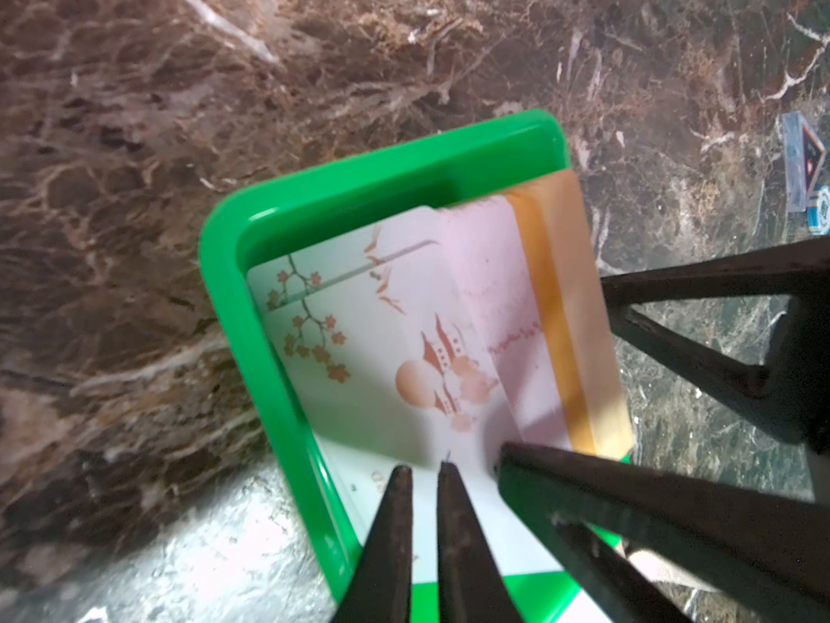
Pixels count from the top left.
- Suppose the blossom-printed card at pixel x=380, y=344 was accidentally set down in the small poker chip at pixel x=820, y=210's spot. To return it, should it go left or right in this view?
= left
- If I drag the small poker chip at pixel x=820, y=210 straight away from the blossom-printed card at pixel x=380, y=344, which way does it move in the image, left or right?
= right
